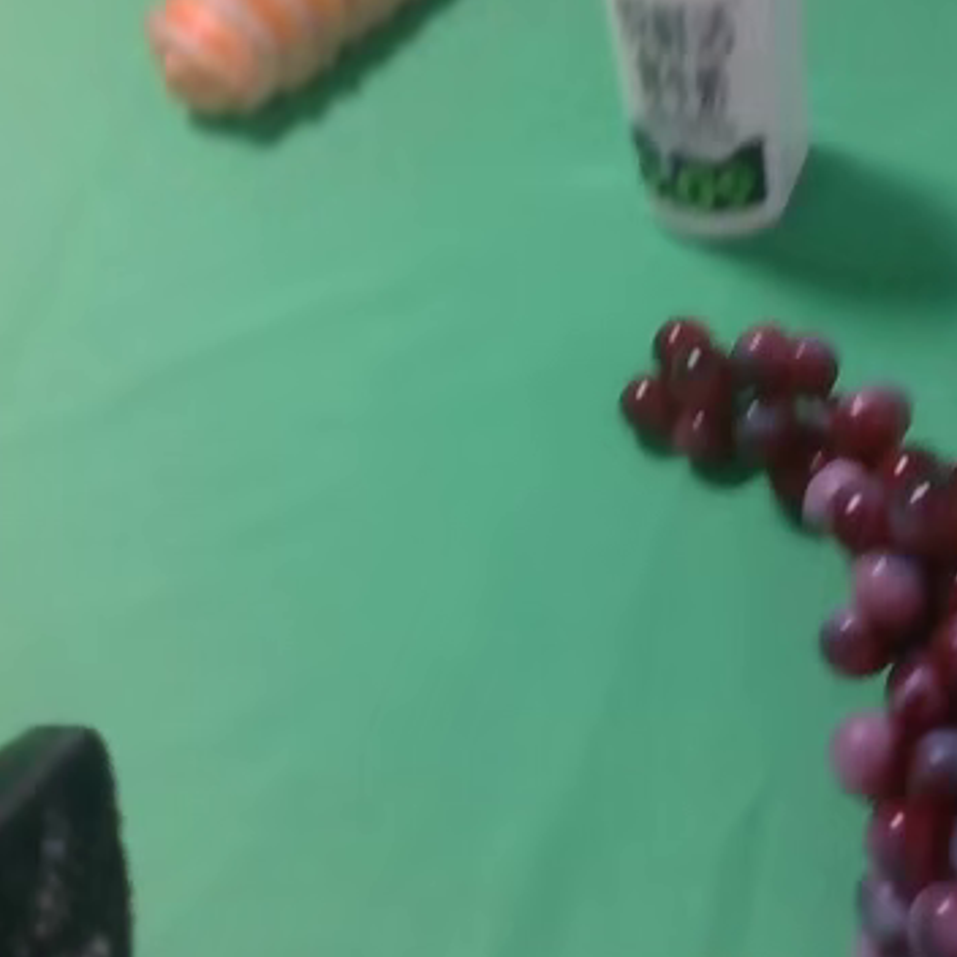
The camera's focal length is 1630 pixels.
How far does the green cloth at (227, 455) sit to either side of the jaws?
left by 138 mm
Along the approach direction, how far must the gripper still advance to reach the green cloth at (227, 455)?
about 342 mm
